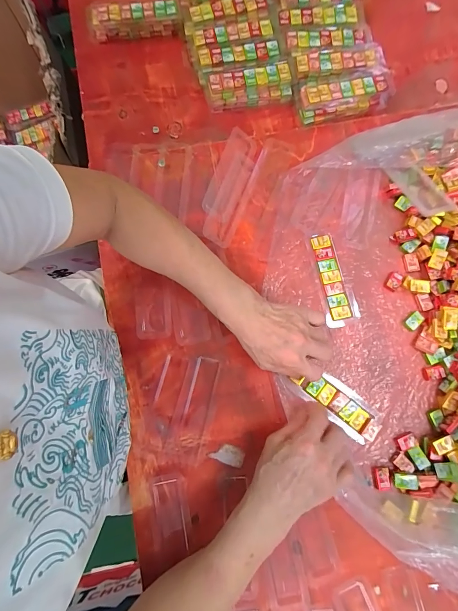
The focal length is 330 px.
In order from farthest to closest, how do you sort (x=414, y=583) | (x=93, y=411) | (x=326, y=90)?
(x=326, y=90) > (x=414, y=583) > (x=93, y=411)

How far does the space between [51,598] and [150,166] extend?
1.630ft

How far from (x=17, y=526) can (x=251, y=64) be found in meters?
0.60

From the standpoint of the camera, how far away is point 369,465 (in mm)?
414

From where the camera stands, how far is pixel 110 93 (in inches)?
20.26

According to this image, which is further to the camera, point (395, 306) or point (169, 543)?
point (395, 306)

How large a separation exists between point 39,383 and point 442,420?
45.8cm

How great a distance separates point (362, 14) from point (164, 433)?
0.69 meters

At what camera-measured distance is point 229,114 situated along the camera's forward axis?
1.658 feet

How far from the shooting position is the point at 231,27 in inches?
19.78

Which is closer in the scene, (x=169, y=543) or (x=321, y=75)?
(x=169, y=543)

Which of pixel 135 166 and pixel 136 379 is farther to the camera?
pixel 135 166

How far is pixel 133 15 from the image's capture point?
1.657 feet

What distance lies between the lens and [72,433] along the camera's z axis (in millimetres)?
289

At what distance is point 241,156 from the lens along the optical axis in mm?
476

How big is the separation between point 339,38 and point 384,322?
0.43m

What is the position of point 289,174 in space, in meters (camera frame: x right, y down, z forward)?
(0.090, -0.195, 0.484)

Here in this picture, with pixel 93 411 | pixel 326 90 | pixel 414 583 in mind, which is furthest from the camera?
pixel 326 90

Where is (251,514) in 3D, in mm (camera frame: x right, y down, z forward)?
(22, 211, 329)

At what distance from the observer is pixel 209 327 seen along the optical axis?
44.0 centimetres

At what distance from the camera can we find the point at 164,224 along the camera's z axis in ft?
1.20

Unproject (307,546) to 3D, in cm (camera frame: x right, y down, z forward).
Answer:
(9.7, 29.6, 39.9)

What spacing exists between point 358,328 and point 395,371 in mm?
73
